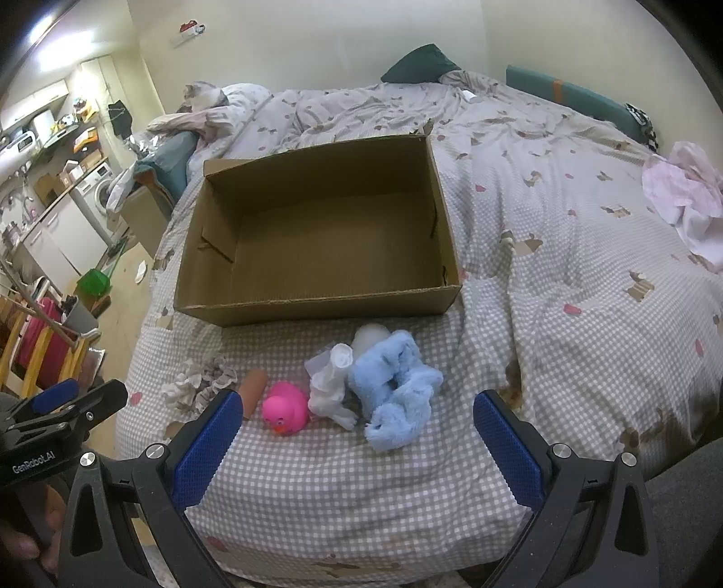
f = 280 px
**Question:** Please compute the straight-line distance between the bed @ <565, 253> and the cardboard box @ <316, 235>.
**Answer:** 34.2 cm

**Question:** For this photo, is the surface at <357, 201> or the surface at <565, 274> closer to the camera?
**Answer:** The surface at <565, 274>

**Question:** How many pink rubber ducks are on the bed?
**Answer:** There is one pink rubber duck on the bed.

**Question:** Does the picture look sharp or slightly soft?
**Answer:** Slightly soft

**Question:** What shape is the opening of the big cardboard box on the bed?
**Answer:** Roughly rectangular

**Question:** the depth at the bed @ <565, 253>?
**Answer:** 29.4 cm

